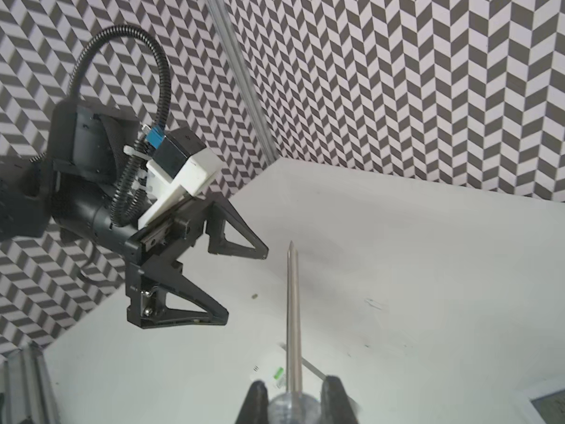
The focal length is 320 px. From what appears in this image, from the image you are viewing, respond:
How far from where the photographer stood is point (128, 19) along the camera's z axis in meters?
0.67

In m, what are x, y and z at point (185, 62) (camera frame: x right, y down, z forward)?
(-0.234, -0.339, 0.764)

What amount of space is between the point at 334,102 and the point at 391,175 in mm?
189

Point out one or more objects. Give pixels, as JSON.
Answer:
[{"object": "screwdriver", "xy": [292, 313]}]

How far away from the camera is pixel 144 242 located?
27.5 cm

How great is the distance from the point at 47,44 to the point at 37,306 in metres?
0.50

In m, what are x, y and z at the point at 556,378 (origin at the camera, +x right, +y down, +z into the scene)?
(0.268, 0.152, 0.306)

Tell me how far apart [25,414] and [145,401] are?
0.24 m

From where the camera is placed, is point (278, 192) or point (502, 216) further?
point (278, 192)

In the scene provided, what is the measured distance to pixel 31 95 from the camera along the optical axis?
23.30 inches

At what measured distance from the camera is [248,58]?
31.72 inches

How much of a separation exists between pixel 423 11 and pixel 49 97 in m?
0.68

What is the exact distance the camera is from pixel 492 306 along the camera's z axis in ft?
1.27

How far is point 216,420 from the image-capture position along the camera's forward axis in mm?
392

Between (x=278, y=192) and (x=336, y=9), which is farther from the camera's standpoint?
(x=278, y=192)

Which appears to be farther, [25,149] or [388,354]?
[25,149]

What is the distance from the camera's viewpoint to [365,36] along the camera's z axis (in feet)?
1.80

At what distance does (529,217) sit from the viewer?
1.539 ft
